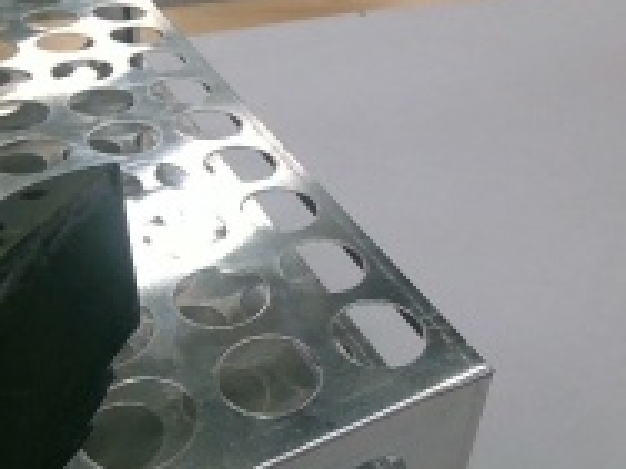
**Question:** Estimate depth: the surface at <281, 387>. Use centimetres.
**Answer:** 13.9 centimetres

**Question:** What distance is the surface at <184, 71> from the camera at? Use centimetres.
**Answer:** 24.3 centimetres

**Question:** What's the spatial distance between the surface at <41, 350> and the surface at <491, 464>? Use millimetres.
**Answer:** 166 millimetres

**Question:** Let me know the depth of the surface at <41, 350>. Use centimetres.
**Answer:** 7.3 centimetres

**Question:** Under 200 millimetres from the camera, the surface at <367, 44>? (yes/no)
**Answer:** no

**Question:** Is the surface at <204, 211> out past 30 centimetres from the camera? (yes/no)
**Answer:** no

